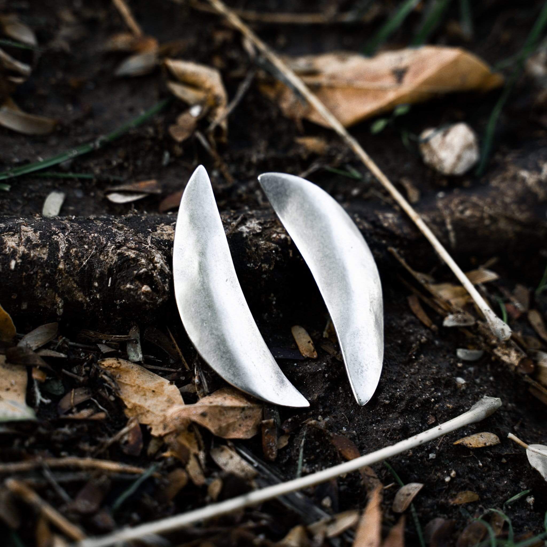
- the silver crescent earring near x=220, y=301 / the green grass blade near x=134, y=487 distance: 45 mm
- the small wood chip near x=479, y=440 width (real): 3 mm
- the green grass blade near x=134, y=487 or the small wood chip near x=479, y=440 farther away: the small wood chip
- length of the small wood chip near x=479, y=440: 10 mm
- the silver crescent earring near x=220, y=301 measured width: 15 mm
